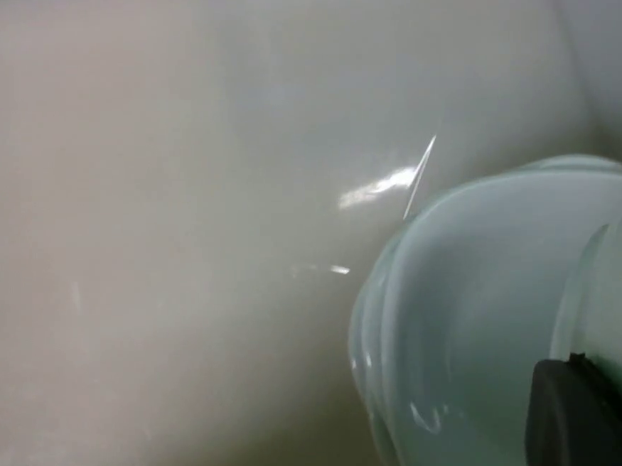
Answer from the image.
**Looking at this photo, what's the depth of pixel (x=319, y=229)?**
Around 26.2 cm.

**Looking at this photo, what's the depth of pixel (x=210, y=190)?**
Around 26.3 cm.

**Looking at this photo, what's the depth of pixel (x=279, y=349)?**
Around 25.2 cm.

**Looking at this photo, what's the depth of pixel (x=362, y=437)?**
Around 24.9 cm.

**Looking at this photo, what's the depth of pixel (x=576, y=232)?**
Around 22.2 cm.

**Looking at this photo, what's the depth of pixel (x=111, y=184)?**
Around 26.2 cm.

